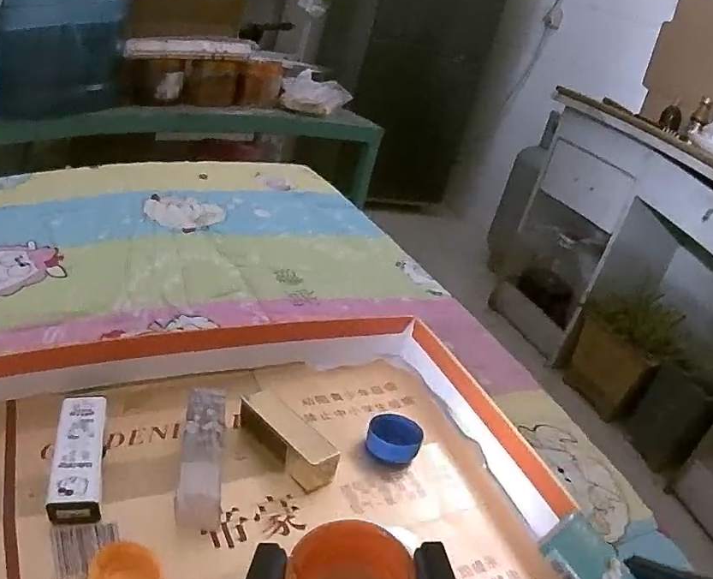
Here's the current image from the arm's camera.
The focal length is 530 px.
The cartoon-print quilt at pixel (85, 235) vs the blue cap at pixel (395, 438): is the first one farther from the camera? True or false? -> True.
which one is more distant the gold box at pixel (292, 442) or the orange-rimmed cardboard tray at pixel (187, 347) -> orange-rimmed cardboard tray
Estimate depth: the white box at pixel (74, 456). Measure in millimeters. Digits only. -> 209
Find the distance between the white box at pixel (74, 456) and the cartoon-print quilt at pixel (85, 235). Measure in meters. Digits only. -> 0.293
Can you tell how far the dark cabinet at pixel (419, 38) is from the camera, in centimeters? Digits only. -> 200.0
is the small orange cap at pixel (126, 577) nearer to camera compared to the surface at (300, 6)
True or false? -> True.
